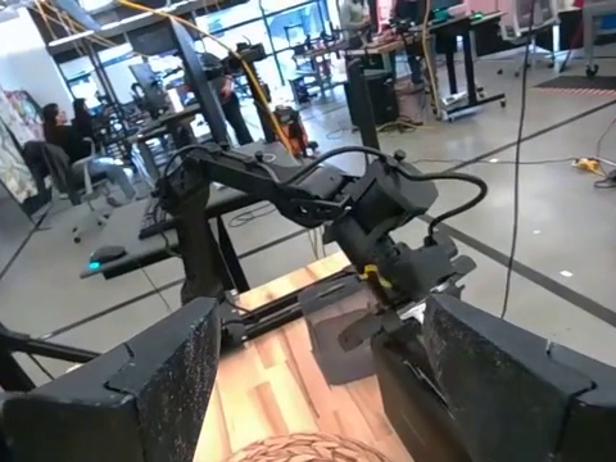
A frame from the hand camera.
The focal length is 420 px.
What depth would a depth sensor at the camera report for the surface at column 540, row 259, in m? No need to be exact.
Answer:
2.2 meters
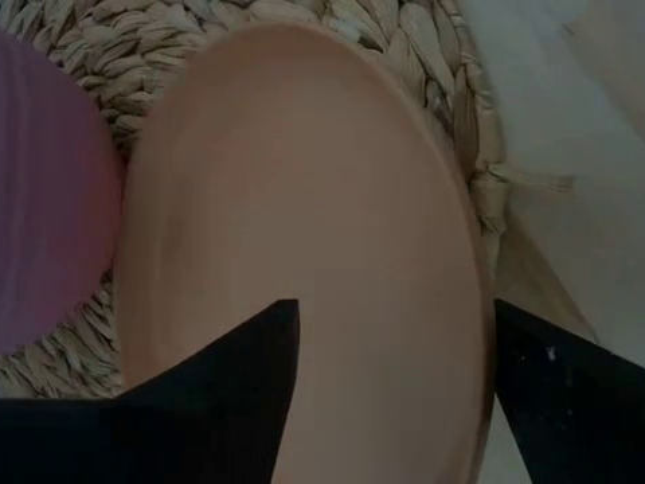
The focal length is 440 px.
What depth would a depth sensor at the camera report for the surface at column 172, row 58, in m? No need to be exact.
Answer:
0.2 meters
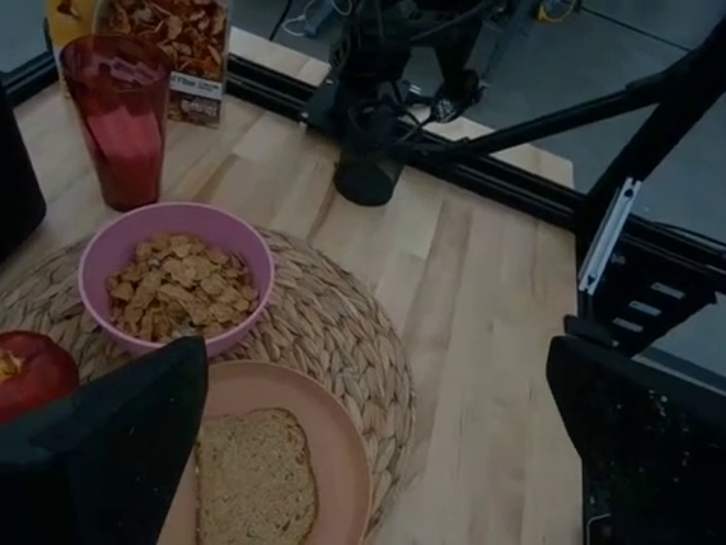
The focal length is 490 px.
What depth would a depth sensor at the camera report for the surface at column 557, row 504, in m? No need to be exact.
Answer:
0.4 meters
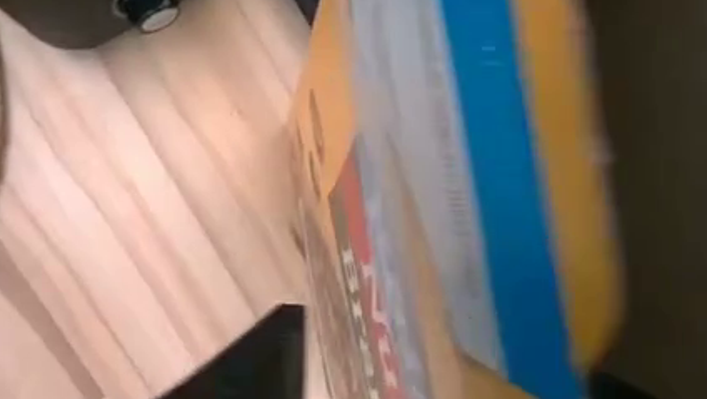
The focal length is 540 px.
What depth would a depth sensor at the camera report for the surface at column 314, row 326, in m? No need to be exact.
Answer:
0.4 meters
